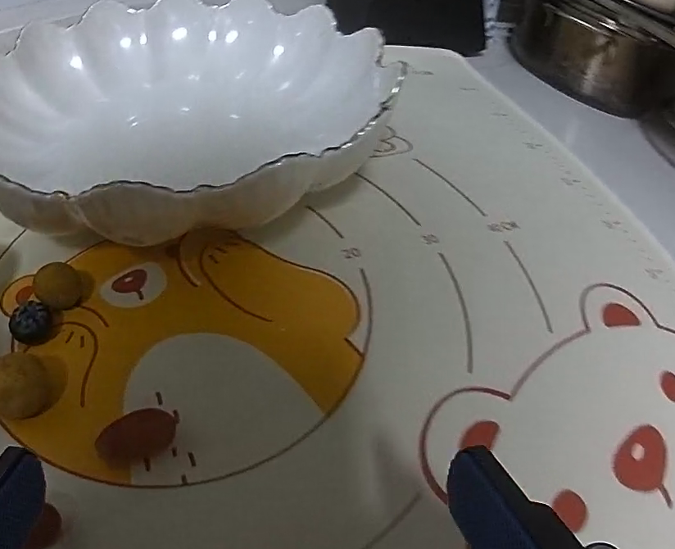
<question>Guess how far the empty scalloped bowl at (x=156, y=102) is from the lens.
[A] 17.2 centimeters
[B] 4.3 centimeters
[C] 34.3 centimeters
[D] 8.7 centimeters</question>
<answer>C</answer>
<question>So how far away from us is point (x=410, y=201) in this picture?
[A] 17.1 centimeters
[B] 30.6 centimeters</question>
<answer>B</answer>
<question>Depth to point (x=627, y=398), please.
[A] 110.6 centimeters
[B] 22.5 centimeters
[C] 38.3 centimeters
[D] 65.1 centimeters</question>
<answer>B</answer>
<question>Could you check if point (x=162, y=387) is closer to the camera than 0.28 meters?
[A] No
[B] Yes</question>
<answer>B</answer>
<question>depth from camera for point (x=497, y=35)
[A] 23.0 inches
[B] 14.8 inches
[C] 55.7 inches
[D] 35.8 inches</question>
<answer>A</answer>
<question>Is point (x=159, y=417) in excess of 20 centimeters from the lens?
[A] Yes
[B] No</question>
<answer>B</answer>
